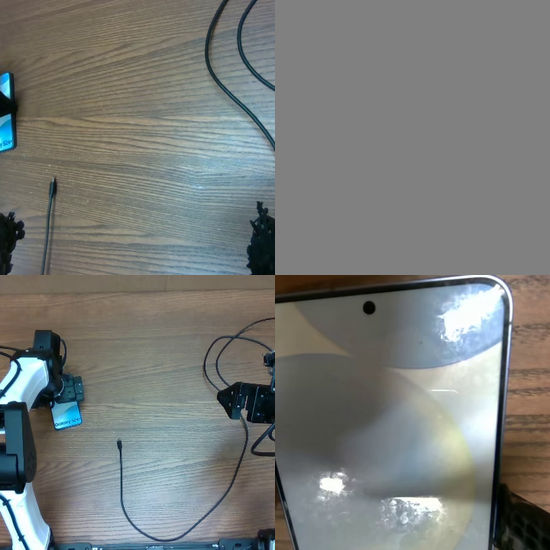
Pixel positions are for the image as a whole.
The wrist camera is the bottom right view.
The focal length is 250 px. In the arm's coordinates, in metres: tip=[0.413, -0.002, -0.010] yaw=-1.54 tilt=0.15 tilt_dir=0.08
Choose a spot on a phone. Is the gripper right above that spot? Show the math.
Phone: at (373, 406)
Where the gripper would land: (378, 500)
Error right in the image ≈ -0.002 m
Error up in the image ≈ 0.040 m
Image right, in the arm's axes = (cos(yaw), sin(yaw)) = (cos(-1.54), sin(-1.54)) = (0.031, -1.000)
Image up, in the arm's axes = (-sin(yaw), cos(yaw)) = (1.000, 0.031)
Move = error right × image right + error up × image up = -0.002 × (0.031, -1.000) + 0.040 × (1.000, 0.031) = (0.040, 0.003) m
Target = tip + move = (0.413, -0.002) + (0.040, 0.003) = (0.453, 0.001) m
Length of the move = √(0.040² + 0.003²) = 0.040 m
Lined up (within 0.02 m)? 0.040 ≥ 0.02, so no
